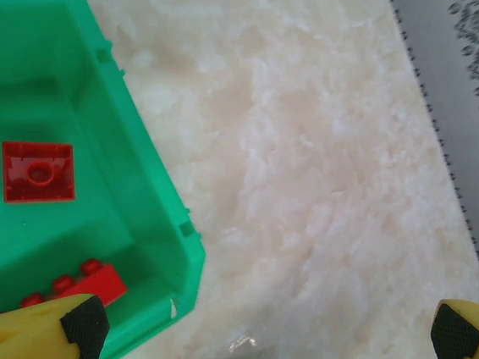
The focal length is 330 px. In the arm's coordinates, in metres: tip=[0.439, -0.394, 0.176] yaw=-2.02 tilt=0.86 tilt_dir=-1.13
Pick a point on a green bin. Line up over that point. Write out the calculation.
Green bin: at (161, 232)
Where the gripper would land: (127, 278)
Offset right in the picture ~ 0.001 m
Offset up in the picture ~ 0.027 m
Picture right, in the arm's axes = (cos(yaw), sin(yaw)) = (cos(-2.02), sin(-2.02)) = (-0.434, -0.901)
Picture up, in the arm's axes = (-sin(yaw), cos(yaw)) = (0.901, -0.434)
Move = offset right * picture right + offset up * picture up = 0.001 * (-0.434, -0.901) + 0.027 * (0.901, -0.434) = (0.024, -0.013) m
New position = tip + move = (0.439, -0.394) + (0.024, -0.013) = (0.463, -0.407) m
Distance to move = sqrt(0.024**2 + (-0.013)**2) = 0.027 m
Lined up already (within 0.02 m)? 0.027 >= 0.02, so no
